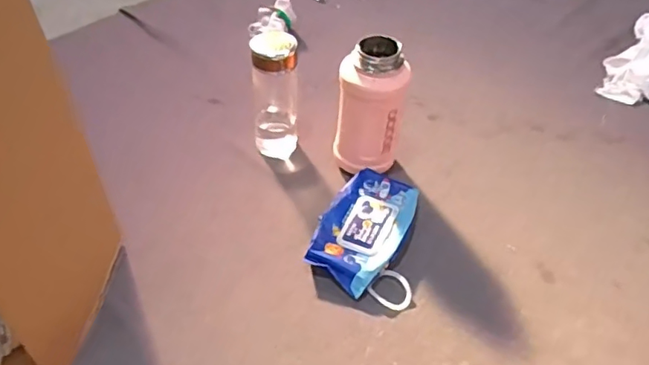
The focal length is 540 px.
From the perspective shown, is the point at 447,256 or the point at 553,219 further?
the point at 553,219

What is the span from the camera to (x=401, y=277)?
0.749 m

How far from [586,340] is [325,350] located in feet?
1.101

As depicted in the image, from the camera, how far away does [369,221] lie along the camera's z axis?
78.8cm

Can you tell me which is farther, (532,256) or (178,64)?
(178,64)

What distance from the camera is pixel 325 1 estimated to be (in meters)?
1.302

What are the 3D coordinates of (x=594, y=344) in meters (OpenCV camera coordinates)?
(0.340, 0.207, 0.725)

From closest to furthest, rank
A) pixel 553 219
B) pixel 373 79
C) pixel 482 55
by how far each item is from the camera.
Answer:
pixel 373 79
pixel 553 219
pixel 482 55

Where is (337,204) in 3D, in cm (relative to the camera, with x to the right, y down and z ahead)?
(1.8, 3.3, 81.1)

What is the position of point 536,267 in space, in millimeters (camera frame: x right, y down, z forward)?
(299, 121, 806)

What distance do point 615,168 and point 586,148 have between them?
57 mm

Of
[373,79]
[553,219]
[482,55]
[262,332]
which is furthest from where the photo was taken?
[482,55]

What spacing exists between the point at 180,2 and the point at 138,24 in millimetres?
107

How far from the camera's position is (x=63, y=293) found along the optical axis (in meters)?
0.636

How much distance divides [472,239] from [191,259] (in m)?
0.414

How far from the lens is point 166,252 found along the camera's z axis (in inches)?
30.34

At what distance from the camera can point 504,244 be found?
826 mm

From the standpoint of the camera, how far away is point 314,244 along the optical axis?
75.0cm

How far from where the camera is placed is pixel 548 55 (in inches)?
45.67

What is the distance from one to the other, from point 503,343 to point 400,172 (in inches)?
12.57

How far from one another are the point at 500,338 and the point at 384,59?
39.4 cm

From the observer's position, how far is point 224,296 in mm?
736

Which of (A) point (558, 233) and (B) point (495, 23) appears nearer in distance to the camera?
(A) point (558, 233)
